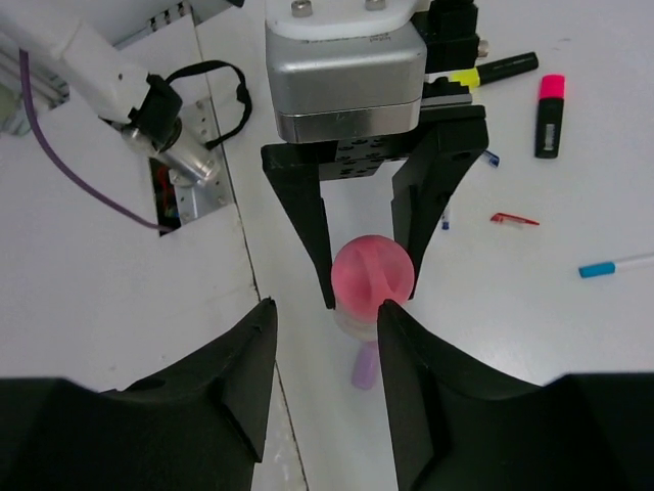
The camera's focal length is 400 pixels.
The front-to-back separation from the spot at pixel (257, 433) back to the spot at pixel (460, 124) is 0.056 m.
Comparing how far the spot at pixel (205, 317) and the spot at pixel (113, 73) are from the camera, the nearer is the spot at pixel (113, 73).
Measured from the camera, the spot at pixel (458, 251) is 0.467 m away.
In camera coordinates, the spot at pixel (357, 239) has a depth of 0.206 m.
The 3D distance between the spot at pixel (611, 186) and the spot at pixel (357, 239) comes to 0.380 m.
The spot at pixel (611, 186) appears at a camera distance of 0.438 m.
